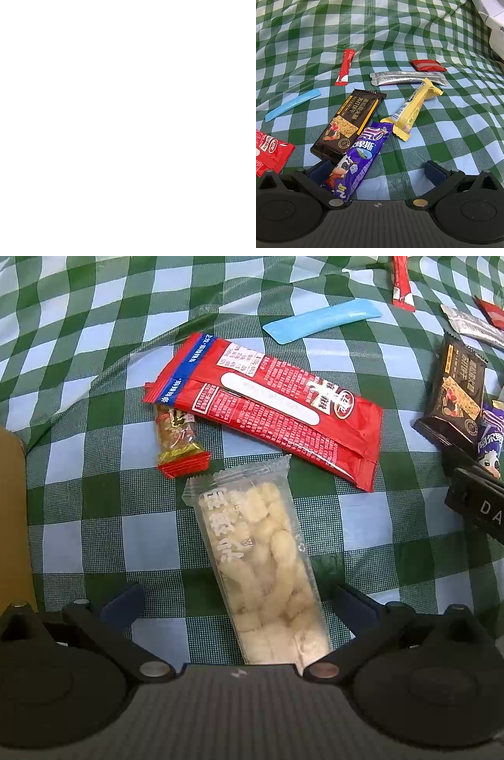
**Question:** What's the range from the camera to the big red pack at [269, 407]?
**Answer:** Approximately 0.145 m.

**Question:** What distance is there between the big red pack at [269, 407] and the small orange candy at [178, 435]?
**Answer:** Approximately 0.050 m.

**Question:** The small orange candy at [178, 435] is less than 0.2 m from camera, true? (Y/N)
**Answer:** Y.

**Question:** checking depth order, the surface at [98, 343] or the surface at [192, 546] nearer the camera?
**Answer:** The surface at [192, 546].

